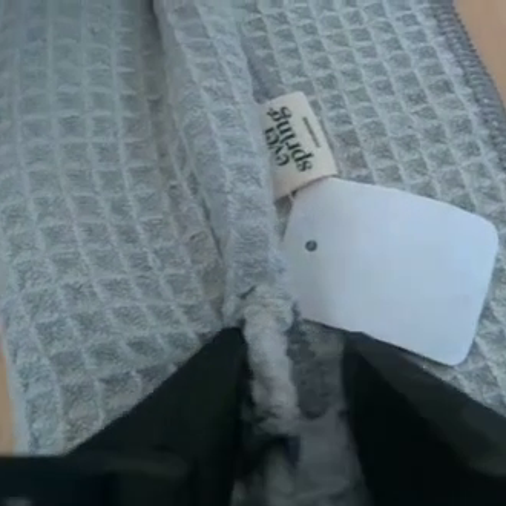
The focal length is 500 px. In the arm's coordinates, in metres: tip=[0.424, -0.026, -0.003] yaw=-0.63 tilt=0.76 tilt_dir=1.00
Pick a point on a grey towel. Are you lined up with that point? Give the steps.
Grey towel: at (129, 230)
Spot straight below the gripper: (297, 361)
Error right in the picture ~ -0.041 m
Error up in the picture ~ 0.034 m
Picture right, in the arm's axes = (cos(yaw), sin(yaw)) = (cos(-0.63), sin(-0.63)) = (0.808, -0.589)
Picture up, in the arm's axes = (-sin(yaw), cos(yaw)) = (0.589, 0.808)
Move = error right * picture right + error up * picture up = -0.041 * (0.808, -0.589) + 0.034 * (0.589, 0.808) = (-0.013, 0.052) m
Goal = tip + move = (0.424, -0.026) + (-0.013, 0.052) = (0.411, 0.026) m
Distance to move = sqrt((-0.013)**2 + 0.052**2) = 0.054 m
Lined up (within 0.02 m)? 0.054 >= 0.02, so no
